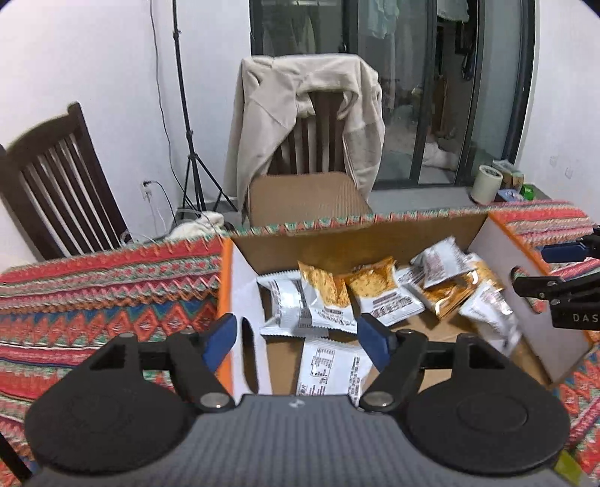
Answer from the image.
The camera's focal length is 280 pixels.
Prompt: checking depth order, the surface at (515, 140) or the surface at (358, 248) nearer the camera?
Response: The surface at (358, 248)

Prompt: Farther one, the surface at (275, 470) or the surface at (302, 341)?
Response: The surface at (302, 341)

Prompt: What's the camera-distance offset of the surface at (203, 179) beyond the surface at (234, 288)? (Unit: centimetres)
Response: 131.9 cm

